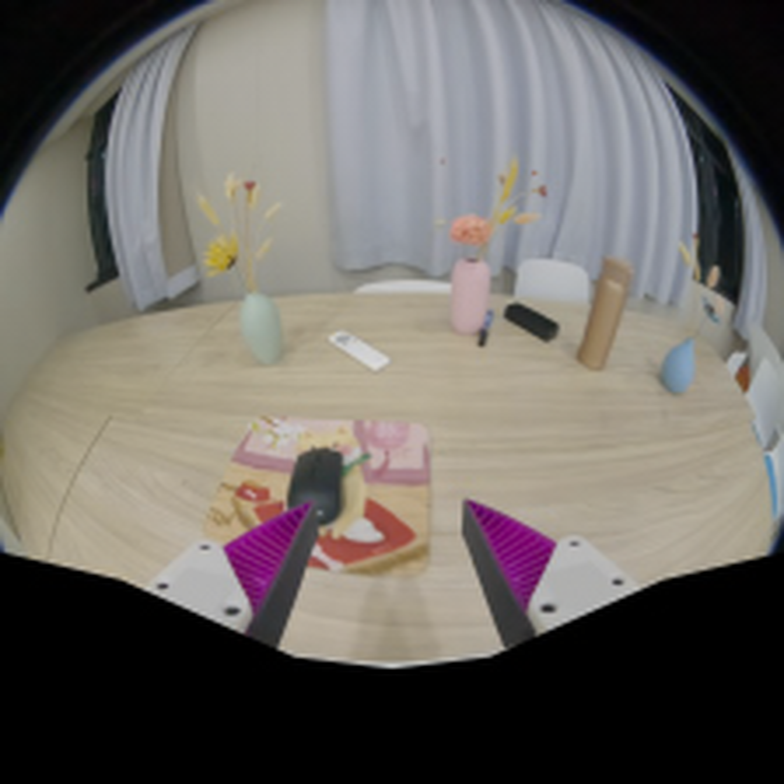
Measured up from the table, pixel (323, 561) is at 0 inches.
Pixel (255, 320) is 4 inches above the table.
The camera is 12 inches above the table.
